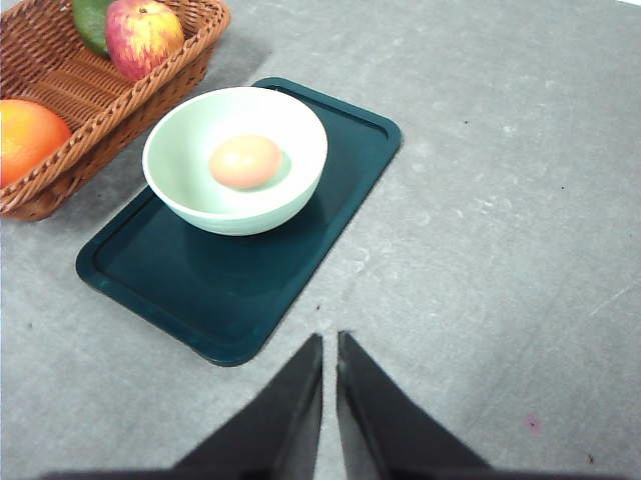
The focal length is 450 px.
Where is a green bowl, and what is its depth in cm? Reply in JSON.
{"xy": [181, 144], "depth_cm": 36.3}
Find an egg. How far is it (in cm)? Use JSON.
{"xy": [245, 160], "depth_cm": 36.7}
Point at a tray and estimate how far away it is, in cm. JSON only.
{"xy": [218, 292], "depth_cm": 33.6}
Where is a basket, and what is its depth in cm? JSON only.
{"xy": [50, 69], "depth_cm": 47.6}
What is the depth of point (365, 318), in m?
0.329
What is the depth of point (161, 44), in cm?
41.0
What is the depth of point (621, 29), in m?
0.524
